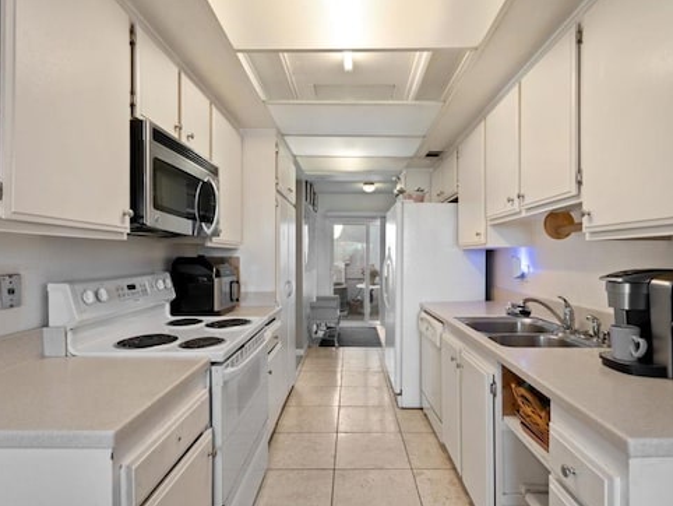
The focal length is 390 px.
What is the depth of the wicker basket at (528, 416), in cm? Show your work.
Edges: (527, 384), (542, 447)
Actual size ~ 24.5 cm
Size in the image = sqrt((542 - 527)**2 + (447 - 384)**2) = 65 px
Distance from the camera = focal length * actual size / size in the image = 390 * 24.5 / 65 = 147.0 cm
